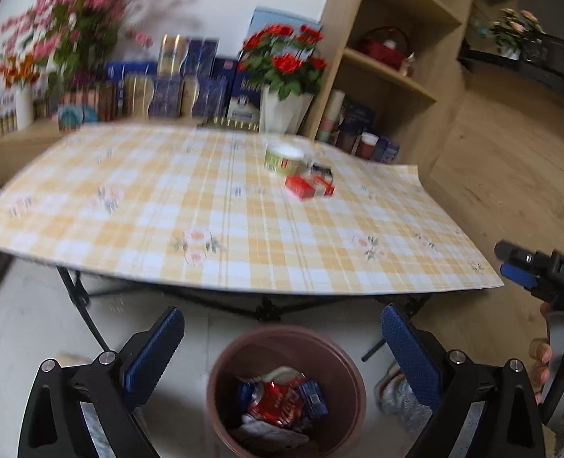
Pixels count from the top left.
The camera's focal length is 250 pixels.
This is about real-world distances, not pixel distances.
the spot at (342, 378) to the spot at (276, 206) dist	0.341 meters.
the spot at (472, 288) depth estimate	0.394 meters.
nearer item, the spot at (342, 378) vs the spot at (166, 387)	The spot at (342, 378).
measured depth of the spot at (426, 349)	0.069 meters.
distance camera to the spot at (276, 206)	0.426 meters.
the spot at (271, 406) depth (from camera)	0.371 meters.
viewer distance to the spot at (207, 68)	0.730 meters.
